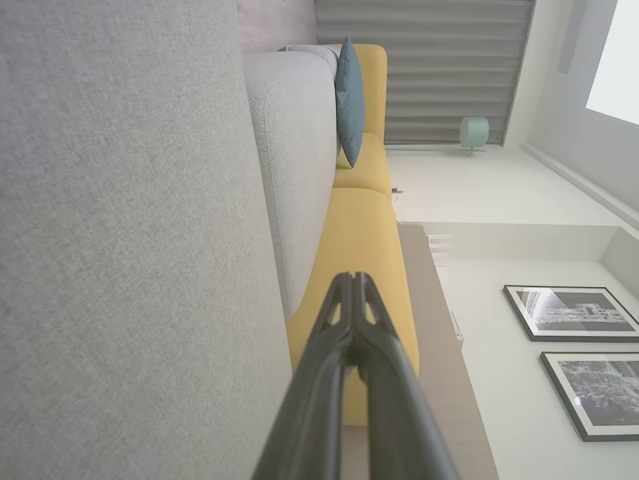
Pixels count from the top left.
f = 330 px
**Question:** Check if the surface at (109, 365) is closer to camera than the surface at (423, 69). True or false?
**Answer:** true

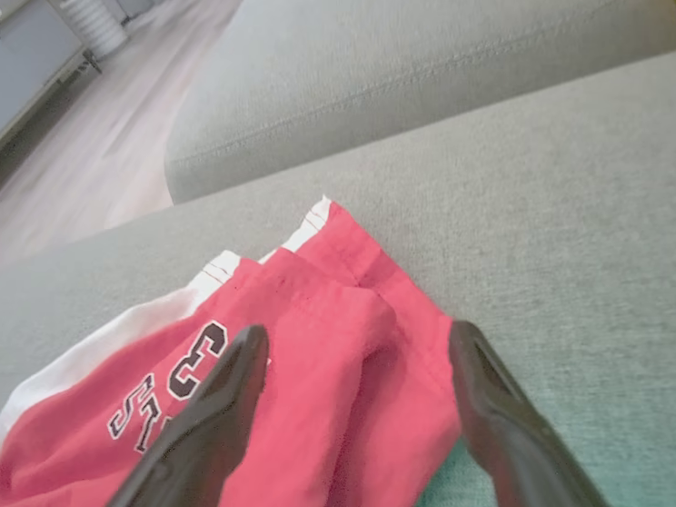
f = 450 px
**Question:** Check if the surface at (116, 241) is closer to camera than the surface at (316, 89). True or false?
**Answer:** true

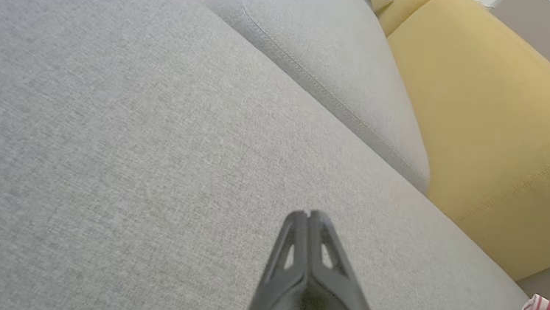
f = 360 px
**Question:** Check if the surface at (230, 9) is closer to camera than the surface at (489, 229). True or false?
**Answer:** true

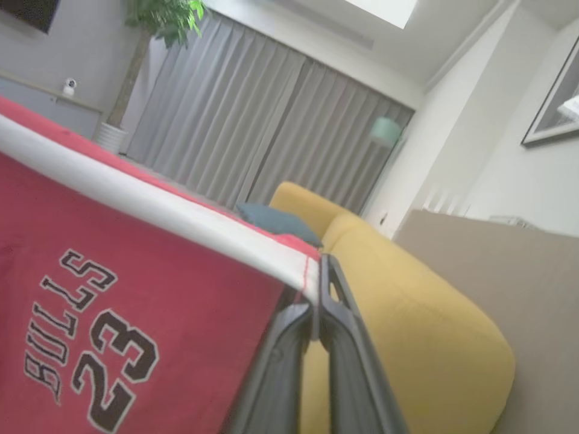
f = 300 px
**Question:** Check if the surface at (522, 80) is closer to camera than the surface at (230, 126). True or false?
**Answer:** true

